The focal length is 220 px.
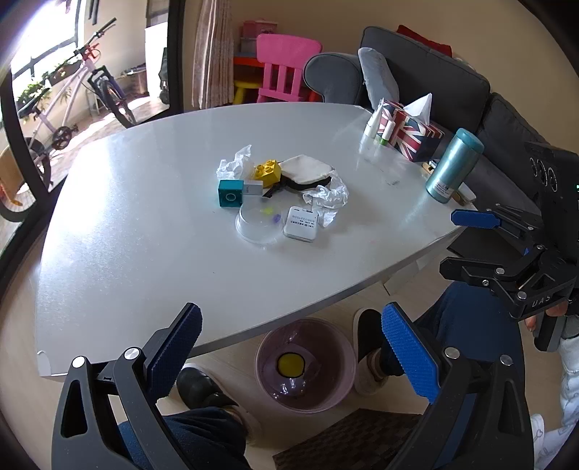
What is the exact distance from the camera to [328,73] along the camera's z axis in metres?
0.634

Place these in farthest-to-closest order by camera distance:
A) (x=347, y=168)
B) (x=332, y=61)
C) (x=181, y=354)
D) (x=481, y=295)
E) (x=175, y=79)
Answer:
(x=175, y=79) → (x=332, y=61) → (x=347, y=168) → (x=481, y=295) → (x=181, y=354)

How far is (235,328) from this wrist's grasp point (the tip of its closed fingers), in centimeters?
9.8

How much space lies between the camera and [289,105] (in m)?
0.540

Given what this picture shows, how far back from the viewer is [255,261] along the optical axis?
24.4 cm

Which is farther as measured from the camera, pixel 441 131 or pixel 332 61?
pixel 332 61

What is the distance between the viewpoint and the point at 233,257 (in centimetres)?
24.2

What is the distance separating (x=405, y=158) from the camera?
46.7cm

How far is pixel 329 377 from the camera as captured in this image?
485 millimetres

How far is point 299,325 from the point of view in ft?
1.669

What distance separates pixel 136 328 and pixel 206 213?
166mm

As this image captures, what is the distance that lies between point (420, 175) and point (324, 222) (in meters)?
0.319

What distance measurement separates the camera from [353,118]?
0.567 metres

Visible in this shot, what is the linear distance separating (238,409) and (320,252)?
45.4 centimetres

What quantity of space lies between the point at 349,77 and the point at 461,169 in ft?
1.854

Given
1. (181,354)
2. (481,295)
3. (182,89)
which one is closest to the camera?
(181,354)

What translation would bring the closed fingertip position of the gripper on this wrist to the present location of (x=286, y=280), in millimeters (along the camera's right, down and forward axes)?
(-6, 3, 107)

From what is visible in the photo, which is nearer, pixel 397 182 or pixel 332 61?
pixel 397 182

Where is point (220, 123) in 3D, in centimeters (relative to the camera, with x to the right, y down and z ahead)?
(-16.1, -27.3, 42.5)

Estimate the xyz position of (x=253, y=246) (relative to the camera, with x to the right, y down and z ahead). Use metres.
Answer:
(-0.046, 0.001, 0.255)

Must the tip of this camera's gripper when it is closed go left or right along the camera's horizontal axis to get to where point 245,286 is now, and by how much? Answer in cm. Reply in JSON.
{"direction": "left", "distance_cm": 4.9}

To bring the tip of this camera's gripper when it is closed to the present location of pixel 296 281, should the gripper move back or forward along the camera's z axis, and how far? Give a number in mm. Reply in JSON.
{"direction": "forward", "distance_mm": 109}

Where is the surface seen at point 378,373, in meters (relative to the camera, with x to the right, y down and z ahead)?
(0.228, 0.342, 0.492)

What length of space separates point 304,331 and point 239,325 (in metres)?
0.382

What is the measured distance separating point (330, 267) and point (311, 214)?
0.246 ft

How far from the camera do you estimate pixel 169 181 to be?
0.975 feet

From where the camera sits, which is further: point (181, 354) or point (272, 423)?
point (272, 423)
